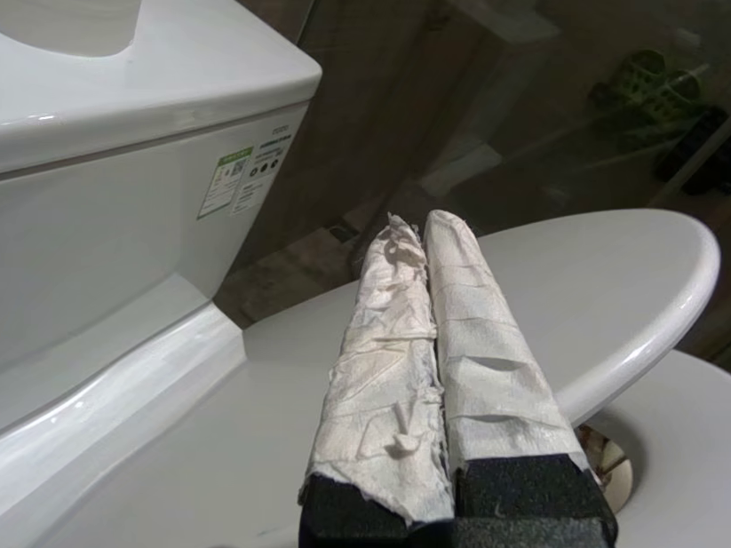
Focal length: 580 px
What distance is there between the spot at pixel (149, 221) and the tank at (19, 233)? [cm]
11.6 cm

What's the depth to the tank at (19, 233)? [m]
0.315 m

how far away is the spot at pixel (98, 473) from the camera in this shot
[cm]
45.6 cm

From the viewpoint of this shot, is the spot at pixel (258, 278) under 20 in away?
nope

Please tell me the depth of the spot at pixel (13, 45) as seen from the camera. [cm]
30.4 cm

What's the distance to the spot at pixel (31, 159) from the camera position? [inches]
11.2 in

